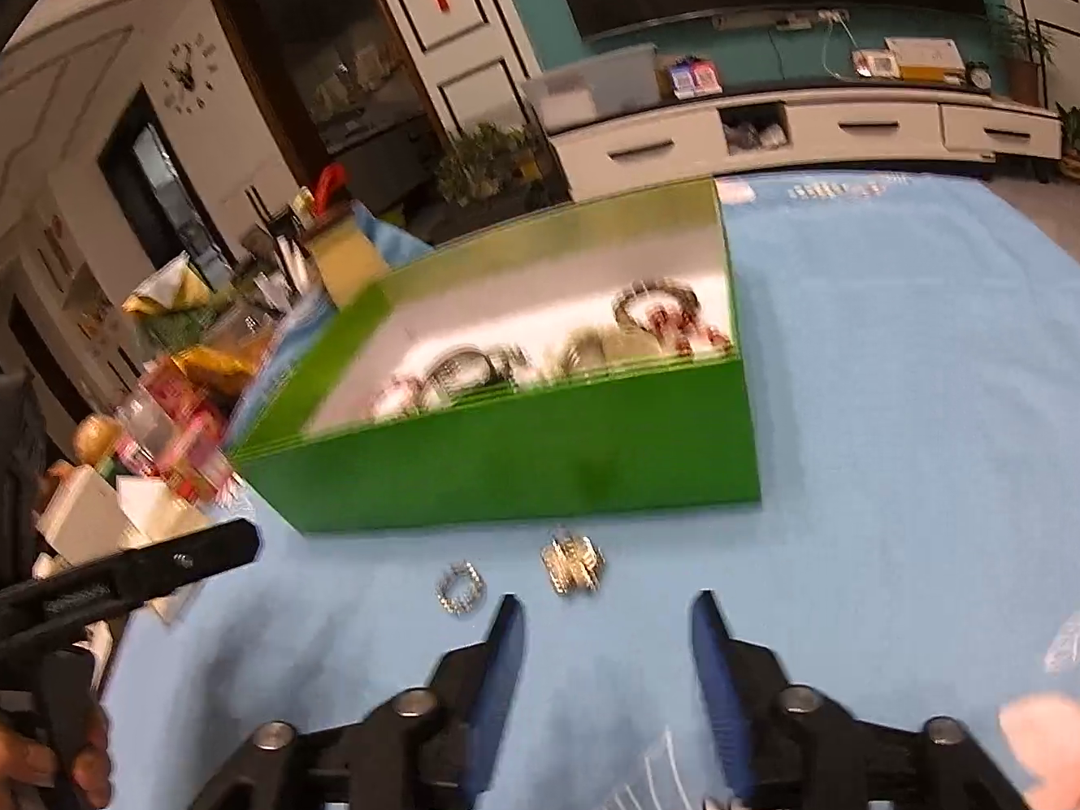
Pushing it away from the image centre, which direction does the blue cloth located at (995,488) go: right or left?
Right.
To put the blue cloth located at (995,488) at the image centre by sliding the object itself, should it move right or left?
Left.
